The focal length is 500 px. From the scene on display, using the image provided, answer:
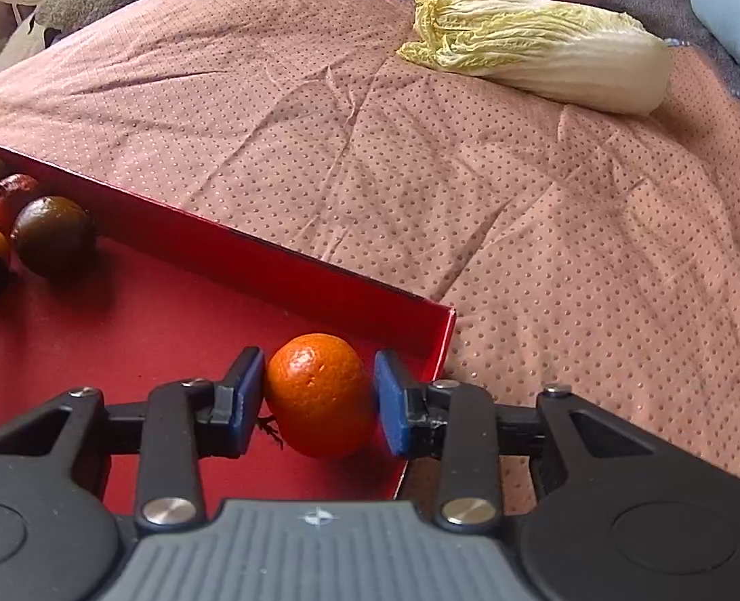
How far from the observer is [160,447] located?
0.073m

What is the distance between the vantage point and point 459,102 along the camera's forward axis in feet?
1.038

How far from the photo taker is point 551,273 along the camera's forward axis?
23.5cm

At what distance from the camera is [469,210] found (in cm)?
26.2

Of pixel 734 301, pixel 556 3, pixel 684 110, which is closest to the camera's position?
pixel 734 301

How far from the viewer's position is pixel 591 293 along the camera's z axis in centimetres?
22.6

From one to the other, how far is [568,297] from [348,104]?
186 mm

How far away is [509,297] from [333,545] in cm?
19.3

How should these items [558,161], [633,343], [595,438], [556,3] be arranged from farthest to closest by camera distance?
[556,3] → [558,161] → [633,343] → [595,438]

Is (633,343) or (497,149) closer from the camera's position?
(633,343)

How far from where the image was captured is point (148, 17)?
376 millimetres

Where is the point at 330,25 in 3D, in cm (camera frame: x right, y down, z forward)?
(-3.0, -23.3, 38.7)

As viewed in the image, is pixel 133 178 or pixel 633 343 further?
pixel 133 178

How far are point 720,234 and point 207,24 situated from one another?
0.418m

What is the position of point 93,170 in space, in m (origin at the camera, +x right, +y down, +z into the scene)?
(-0.163, -0.074, 0.261)

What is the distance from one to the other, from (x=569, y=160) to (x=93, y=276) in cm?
27.5

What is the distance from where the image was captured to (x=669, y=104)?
1.146ft

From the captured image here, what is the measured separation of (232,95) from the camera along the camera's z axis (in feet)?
1.012

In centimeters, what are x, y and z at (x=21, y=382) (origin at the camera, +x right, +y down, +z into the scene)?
(-14.2, 3.8, 17.2)

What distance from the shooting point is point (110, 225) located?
0.719ft

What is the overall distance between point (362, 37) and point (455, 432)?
0.381 meters

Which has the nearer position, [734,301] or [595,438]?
[595,438]

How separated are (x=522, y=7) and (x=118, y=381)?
35.8 centimetres
